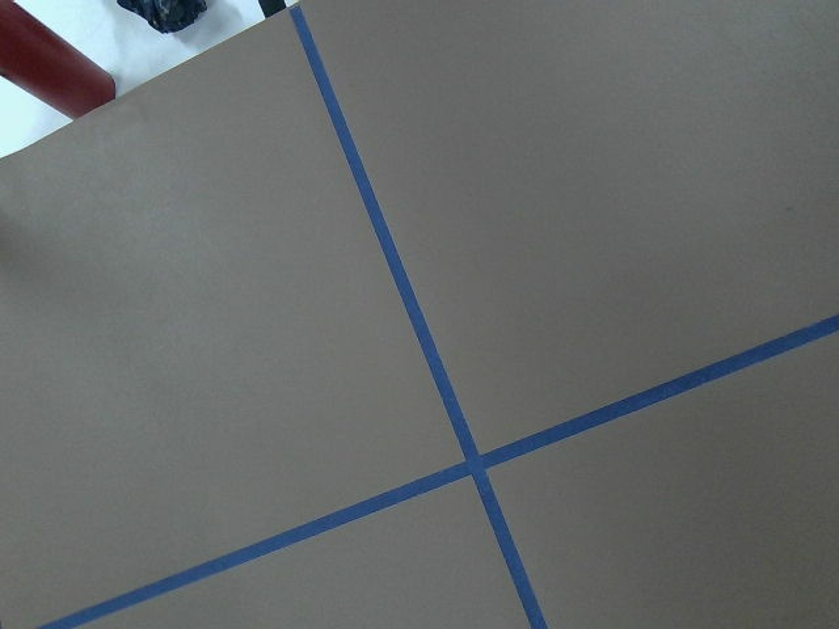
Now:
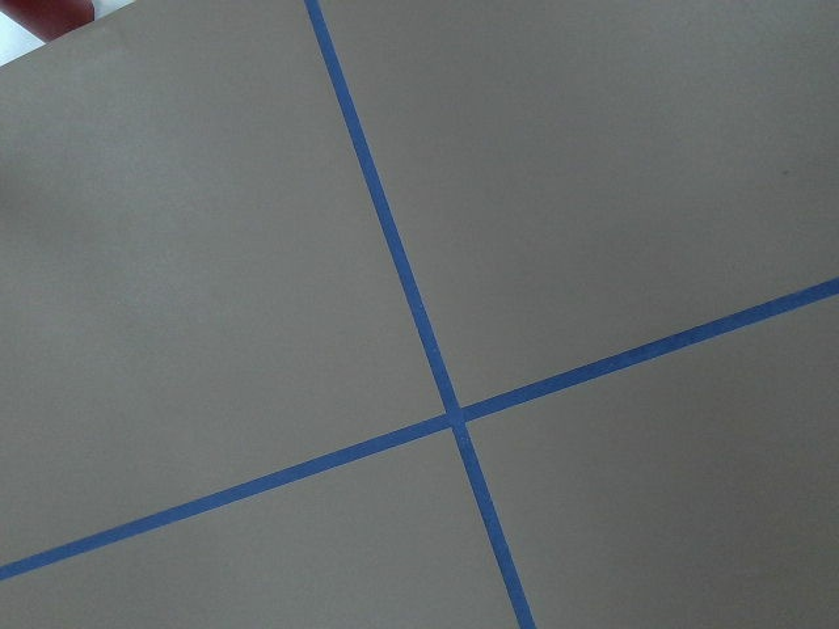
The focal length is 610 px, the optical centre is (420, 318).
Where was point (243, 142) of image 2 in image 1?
[259, 205]
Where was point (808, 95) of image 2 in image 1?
[805, 131]
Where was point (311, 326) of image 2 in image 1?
[330, 380]
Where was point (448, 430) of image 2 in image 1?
[469, 478]
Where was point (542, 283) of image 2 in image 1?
[554, 328]
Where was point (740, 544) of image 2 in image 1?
[770, 584]
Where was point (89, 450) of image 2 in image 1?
[120, 510]
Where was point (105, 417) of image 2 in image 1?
[134, 477]
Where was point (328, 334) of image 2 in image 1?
[347, 387]
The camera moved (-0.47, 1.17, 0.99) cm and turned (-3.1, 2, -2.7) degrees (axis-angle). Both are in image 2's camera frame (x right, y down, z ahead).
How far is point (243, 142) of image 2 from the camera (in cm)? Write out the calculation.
Match in image 1: (259, 205)
Lens distortion: small
Corrected for the turn = (259, 205) rotated by (3.1, -2, 2.7) degrees = (240, 161)
Disparity in y = 161 - 142 = 19 px
Pixels from centre = 161 - 318 = -157 px
Depth = (focal length * move down - pixels from centre * move ahead) / disparity = (610 * 1.17 - (-157) * 0.99) / 19 = (713.7 - (-155.43)) / 19 = 869.13 / 19 = 45.7 cm
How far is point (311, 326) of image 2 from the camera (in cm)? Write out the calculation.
Match in image 1: (330, 380)
Lens distortion: small
Corrected for the turn = (330, 380) rotated by (3.1, -2, 2.7) degrees = (306, 342)
Disparity in y = 342 - 326 = 16 px
Pixels from centre = 342 - 318 = 24 px
Depth = (focal length * move down - pixels from centre * move ahead) / disparity = (610 * 1.17 - 24 * 0.99) / 16 = (713.7 - 23.76) / 16 = 689.94 / 16 = 43.1 cm
